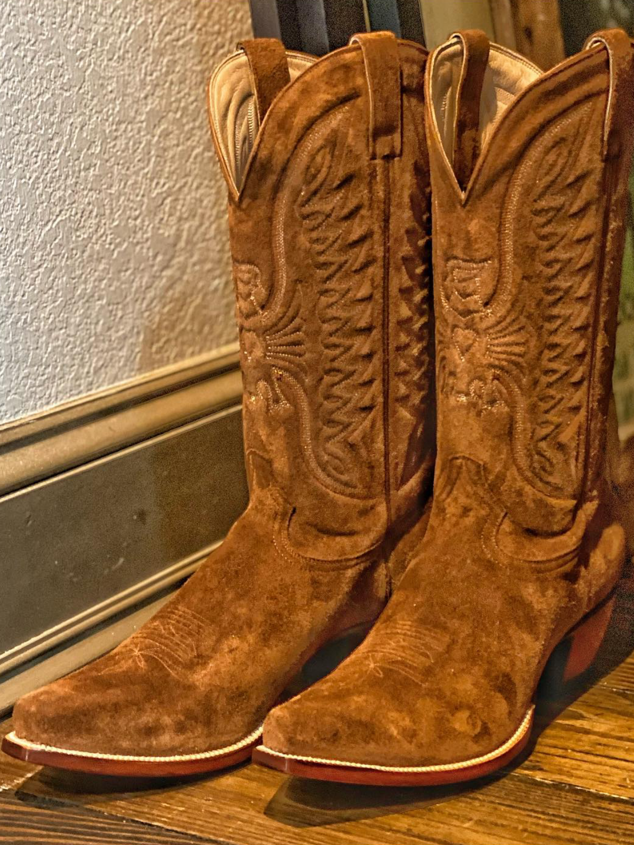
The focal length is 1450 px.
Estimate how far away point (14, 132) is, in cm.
88.2
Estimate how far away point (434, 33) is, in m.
0.905
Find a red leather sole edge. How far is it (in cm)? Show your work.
Pixel: (369, 775)
Opposite edges: (270, 767), (607, 628)
Size in the image = sqrt((607 - 270)^2 + (767 - 628)^2) = 365 px
True size: about 18.1 cm
Distance from the camera = focal length * true size / size in the image = 1450 * 18.1 / 365 = 71.9 cm
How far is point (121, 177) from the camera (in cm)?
95.4
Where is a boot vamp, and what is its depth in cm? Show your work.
Pixel: (206, 653)
Opposite edges: (42, 743), (366, 556)
Size in the image = sqrt((366 - 42)^2 + (743 - 556)^2) = 374 px
True size: about 20.5 cm
Distance from the camera = focal length * true size / size in the image = 1450 * 20.5 / 374 = 79.5 cm
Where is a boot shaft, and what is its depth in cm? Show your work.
Pixel: (332, 279)
Opposite edges: (319, 63), (349, 553)
Size in the image = sqrt((349 - 319)^2 + (553 - 63)^2) = 491 px
True size: about 27.2 cm
Distance from the camera = focal length * true size / size in the image = 1450 * 27.2 / 491 = 80.3 cm
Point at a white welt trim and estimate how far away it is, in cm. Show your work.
Pixel: (420, 768)
Opposite edges: (263, 750), (522, 738)
Size in the image = sqrt((522 - 263)^2 + (750 - 738)^2) = 259 px
True size: about 13.1 cm
Distance from the camera = focal length * true size / size in the image = 1450 * 13.1 / 259 = 73.3 cm
